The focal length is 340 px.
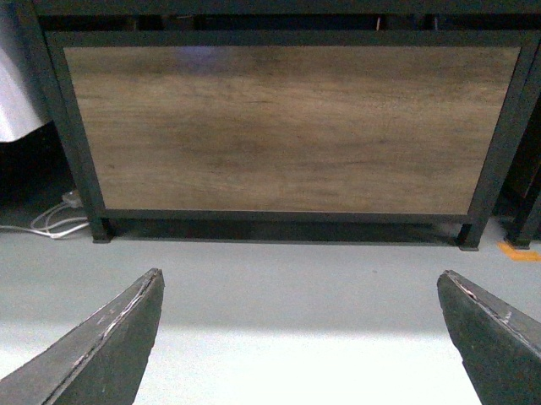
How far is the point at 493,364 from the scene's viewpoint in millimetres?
78

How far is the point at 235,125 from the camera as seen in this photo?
0.752 meters

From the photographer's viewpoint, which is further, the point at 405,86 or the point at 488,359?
the point at 405,86

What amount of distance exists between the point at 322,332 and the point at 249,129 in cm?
46.8

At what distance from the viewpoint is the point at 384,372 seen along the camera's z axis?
0.621 meters

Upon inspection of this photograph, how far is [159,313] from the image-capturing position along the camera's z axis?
0.321 ft

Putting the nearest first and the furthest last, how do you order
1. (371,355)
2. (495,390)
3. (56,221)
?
(495,390) < (371,355) < (56,221)

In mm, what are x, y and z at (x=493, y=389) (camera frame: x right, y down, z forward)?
(53, 43, 79)

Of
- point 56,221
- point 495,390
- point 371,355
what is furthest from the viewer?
point 56,221

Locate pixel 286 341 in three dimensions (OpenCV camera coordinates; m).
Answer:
(0.032, 0.276, 0.687)

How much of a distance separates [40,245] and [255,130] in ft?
2.354

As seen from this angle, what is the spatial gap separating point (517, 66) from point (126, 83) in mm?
809

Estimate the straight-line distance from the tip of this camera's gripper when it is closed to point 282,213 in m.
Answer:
0.771

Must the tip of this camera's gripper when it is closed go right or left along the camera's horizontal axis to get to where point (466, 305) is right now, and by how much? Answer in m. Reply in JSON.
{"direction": "right", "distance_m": 0.042}

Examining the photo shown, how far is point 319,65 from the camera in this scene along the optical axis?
2.235ft

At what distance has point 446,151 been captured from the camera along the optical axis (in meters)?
0.770

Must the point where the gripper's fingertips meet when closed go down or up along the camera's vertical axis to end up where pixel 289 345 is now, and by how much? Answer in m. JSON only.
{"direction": "down", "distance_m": 0.258}

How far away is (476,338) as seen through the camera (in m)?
0.083

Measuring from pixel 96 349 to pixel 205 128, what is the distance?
728 mm

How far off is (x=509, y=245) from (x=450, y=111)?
0.478 m

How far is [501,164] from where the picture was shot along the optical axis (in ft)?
2.582

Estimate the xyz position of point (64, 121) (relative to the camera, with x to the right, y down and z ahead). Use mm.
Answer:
(-470, -196, 762)

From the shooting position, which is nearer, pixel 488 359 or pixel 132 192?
pixel 488 359

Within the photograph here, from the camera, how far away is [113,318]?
2.98 inches

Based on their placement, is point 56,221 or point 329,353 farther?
point 56,221

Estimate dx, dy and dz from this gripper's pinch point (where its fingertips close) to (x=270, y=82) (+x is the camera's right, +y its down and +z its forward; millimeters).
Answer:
(-9, -282, 600)

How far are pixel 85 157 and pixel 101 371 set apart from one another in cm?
86.2
